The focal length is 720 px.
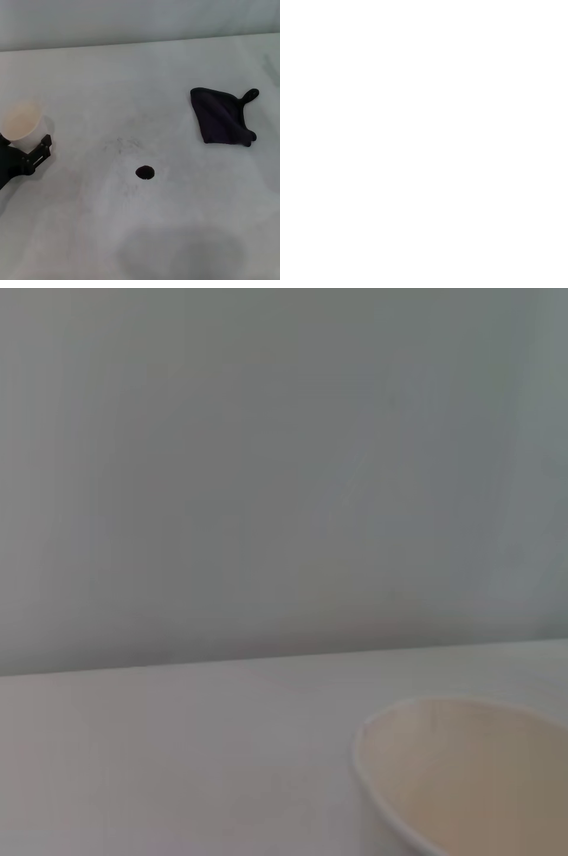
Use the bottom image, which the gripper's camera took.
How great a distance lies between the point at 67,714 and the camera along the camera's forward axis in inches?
15.61

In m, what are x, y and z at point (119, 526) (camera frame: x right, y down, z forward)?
(-0.094, -0.026, 0.414)

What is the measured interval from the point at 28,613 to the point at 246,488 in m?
0.147

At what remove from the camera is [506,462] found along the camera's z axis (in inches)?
19.59

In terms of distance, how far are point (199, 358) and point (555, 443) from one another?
0.861 feet

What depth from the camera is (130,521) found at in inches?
16.37

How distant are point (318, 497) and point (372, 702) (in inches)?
5.19

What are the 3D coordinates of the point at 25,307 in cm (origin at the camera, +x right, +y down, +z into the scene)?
(-12.6, -13.0, 35.8)

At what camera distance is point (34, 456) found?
0.383 meters

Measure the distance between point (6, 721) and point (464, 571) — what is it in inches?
12.41

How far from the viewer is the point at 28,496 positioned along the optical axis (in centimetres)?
39.0

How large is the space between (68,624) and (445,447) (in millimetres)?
265

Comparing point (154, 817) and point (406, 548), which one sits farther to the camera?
point (406, 548)

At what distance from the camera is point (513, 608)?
1.781ft

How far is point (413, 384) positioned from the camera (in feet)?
1.477

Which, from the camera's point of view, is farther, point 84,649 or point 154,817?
point 84,649

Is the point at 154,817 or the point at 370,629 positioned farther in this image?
the point at 370,629

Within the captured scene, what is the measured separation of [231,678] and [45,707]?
0.110 meters

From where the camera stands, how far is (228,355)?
0.400 meters

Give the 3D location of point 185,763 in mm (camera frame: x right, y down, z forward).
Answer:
(-49, 97, 365)

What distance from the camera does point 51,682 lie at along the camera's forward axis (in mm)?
426
